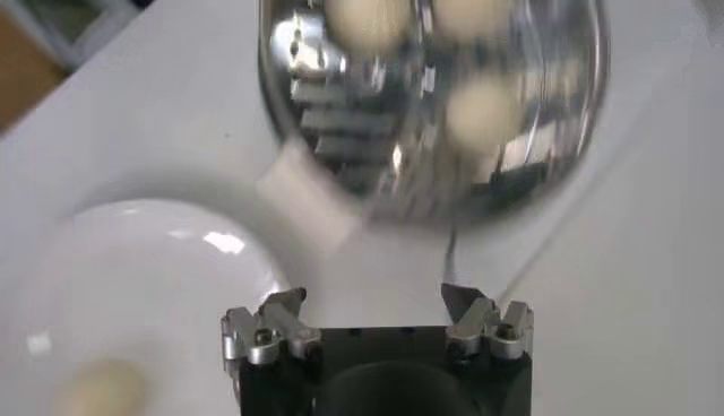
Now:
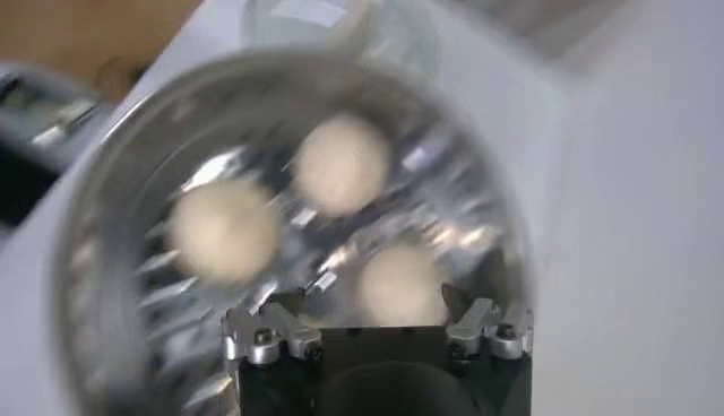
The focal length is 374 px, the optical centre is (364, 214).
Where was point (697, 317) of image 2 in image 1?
[702, 291]
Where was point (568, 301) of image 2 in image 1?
[595, 227]
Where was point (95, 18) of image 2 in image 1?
out of view
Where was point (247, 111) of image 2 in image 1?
out of view
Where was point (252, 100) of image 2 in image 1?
out of view
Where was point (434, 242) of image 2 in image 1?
[519, 95]
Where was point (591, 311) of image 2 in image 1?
[610, 243]
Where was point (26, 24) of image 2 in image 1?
out of view
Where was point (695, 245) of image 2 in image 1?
out of view
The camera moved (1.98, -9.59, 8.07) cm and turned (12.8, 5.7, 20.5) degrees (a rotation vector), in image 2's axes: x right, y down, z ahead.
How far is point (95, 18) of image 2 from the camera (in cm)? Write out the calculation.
In image 1: out of view, so can't triangulate
Depth ≈ 114.4 cm
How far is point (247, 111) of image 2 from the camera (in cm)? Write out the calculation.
In image 1: out of view, so can't triangulate
Depth ≈ 30.4 cm
